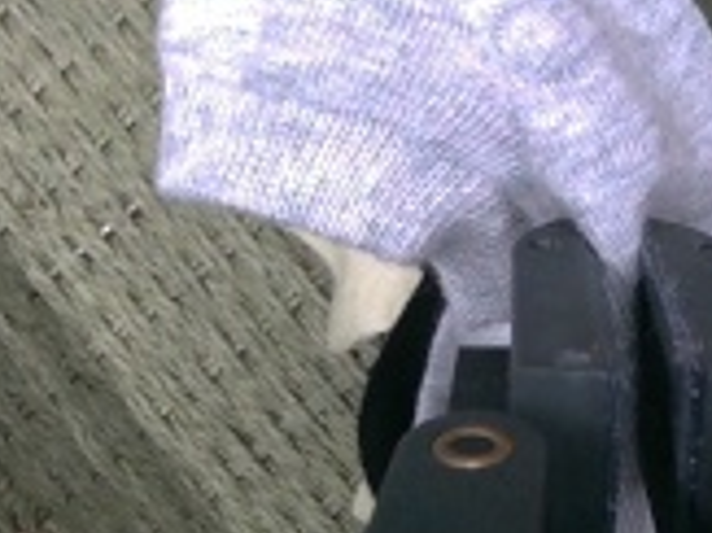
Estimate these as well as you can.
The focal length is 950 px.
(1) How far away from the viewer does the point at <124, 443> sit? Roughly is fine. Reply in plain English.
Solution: Approximately 281 millimetres.
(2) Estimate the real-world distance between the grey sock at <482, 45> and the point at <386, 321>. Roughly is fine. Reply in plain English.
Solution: Straight line: 147 millimetres.
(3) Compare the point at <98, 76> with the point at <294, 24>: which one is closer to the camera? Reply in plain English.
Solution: The point at <294, 24> is closer to the camera.
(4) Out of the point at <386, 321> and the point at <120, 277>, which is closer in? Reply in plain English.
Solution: The point at <386, 321>, it seems.
